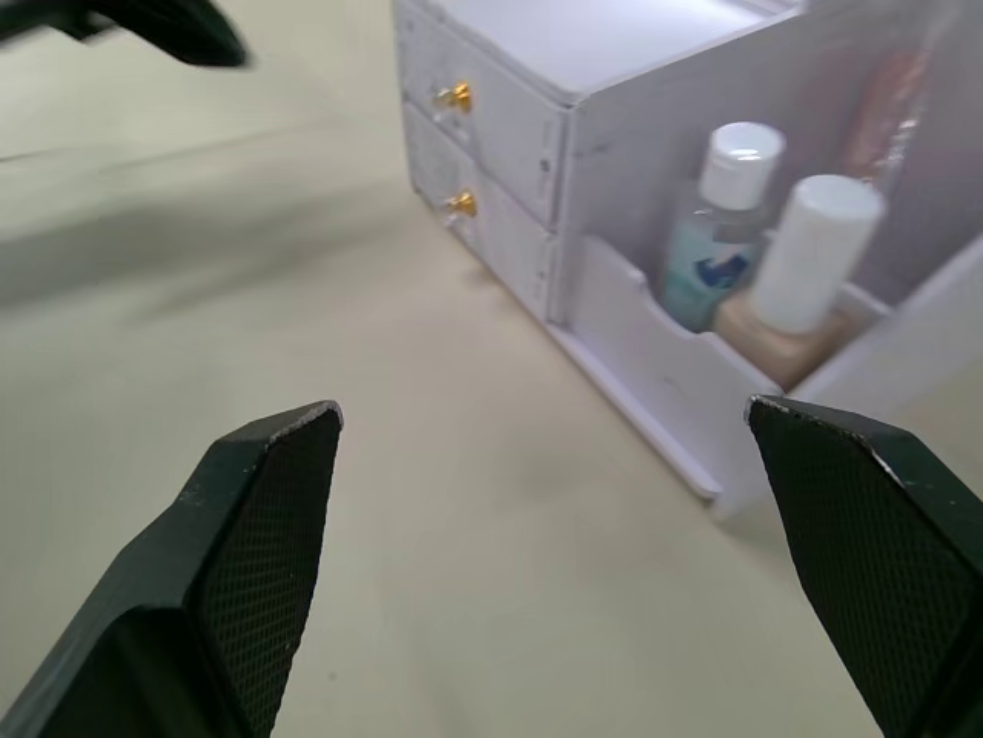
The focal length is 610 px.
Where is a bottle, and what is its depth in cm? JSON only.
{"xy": [722, 219], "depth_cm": 20.7}
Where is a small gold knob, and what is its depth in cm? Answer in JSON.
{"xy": [455, 96], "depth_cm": 26.6}
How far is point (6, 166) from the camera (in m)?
0.379
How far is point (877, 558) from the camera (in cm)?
6.9
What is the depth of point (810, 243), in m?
0.176
